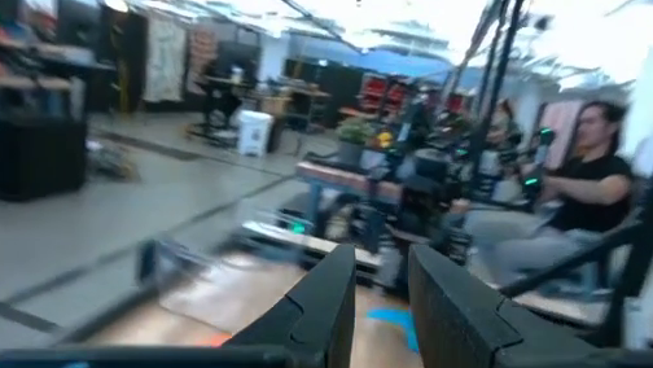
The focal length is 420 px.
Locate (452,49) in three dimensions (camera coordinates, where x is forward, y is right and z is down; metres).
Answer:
(5.089, 1.554, -1.645)

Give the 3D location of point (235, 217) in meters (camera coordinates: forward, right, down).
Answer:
(3.464, -0.739, 0.271)

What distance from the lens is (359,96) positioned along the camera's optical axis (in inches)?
209.94

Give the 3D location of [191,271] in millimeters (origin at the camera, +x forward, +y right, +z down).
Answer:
(720, -228, 148)

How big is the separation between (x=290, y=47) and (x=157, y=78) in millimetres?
1659

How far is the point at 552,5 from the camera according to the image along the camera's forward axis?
4.390 metres

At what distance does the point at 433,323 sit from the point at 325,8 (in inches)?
222.57

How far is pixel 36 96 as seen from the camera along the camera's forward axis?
11.089 ft

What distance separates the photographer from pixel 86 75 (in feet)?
12.590

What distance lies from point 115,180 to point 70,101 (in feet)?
2.495

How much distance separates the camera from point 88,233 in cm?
279.6

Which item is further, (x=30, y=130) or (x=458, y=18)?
(x=458, y=18)

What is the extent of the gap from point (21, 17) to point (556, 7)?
5014 millimetres

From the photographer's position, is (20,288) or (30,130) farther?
(30,130)

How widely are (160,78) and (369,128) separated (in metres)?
3.863

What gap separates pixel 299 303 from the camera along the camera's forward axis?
0.072 m

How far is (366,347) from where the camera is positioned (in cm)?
60.4

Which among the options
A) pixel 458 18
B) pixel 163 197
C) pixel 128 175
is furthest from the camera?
pixel 458 18

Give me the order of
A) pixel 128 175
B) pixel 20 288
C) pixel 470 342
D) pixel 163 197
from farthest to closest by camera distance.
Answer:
pixel 128 175
pixel 163 197
pixel 20 288
pixel 470 342

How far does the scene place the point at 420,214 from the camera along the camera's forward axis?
62.2cm

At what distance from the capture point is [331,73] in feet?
17.659

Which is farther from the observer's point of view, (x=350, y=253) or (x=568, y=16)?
(x=568, y=16)

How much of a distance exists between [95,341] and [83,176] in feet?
11.020
